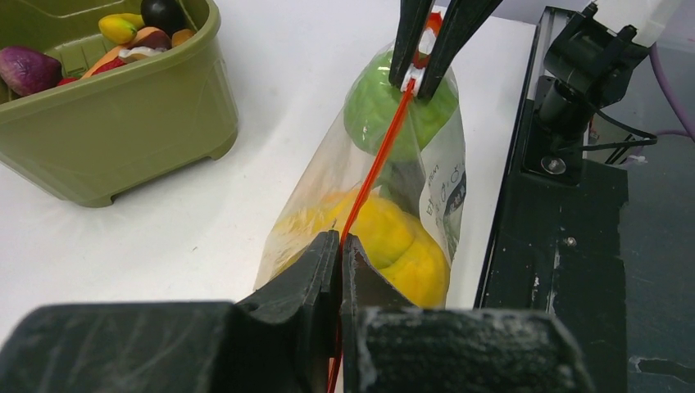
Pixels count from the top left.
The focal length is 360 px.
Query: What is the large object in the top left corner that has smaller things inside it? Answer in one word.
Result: Bin
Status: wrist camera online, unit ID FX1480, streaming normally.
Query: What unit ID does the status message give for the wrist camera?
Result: The wrist camera's unit ID is FX1480.
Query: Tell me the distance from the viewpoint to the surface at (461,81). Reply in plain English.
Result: I'd estimate 0.550 metres.
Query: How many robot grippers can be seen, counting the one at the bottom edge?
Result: Two grippers
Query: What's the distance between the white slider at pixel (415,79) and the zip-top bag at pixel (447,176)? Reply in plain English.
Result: approx 0.068 metres
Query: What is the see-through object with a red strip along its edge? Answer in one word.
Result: Bag
